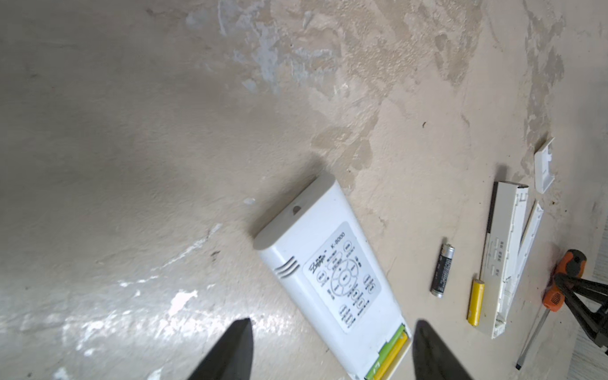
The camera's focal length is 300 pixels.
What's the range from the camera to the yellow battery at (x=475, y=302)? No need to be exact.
around 297 millimetres
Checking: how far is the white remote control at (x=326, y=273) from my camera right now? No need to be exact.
around 166 millimetres
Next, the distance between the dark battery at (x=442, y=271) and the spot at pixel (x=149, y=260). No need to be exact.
around 222 millimetres
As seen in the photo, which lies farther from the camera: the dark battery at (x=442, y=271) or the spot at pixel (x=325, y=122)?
the dark battery at (x=442, y=271)
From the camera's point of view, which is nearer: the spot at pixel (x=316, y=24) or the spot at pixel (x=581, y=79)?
the spot at pixel (x=316, y=24)
